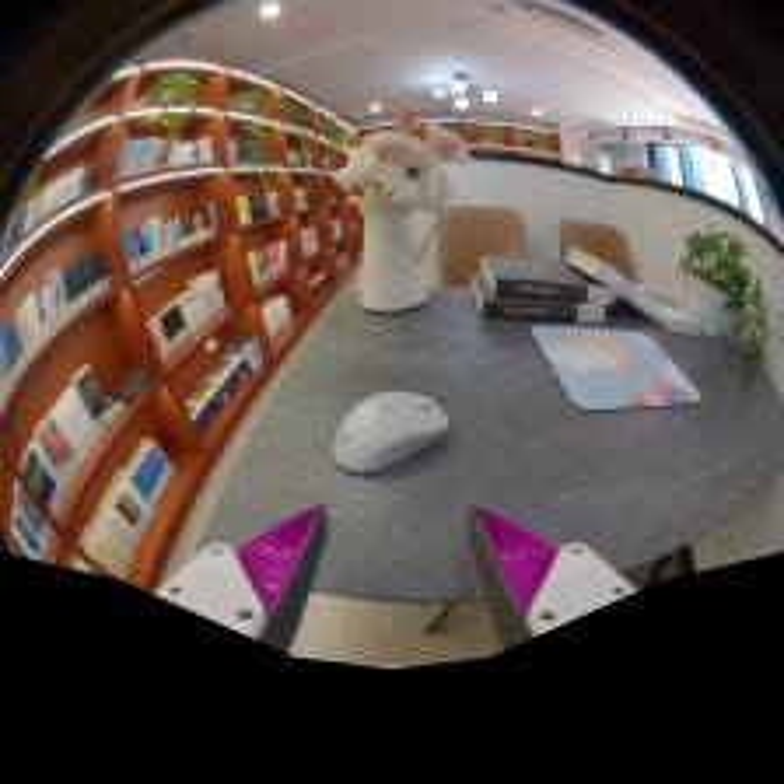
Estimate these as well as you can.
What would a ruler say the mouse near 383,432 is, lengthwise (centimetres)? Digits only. 10.4
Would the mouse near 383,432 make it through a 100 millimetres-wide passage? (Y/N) Y
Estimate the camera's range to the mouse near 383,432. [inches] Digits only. 9.8
